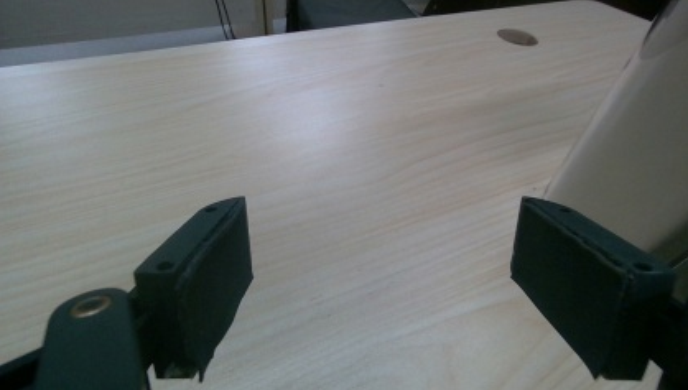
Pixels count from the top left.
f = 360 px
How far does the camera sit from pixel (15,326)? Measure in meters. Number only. 0.158
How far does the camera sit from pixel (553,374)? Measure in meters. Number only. 0.160
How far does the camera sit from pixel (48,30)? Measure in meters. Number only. 1.106
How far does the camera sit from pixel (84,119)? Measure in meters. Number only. 0.258
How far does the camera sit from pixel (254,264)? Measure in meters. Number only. 0.188
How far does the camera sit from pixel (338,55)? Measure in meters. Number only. 0.358
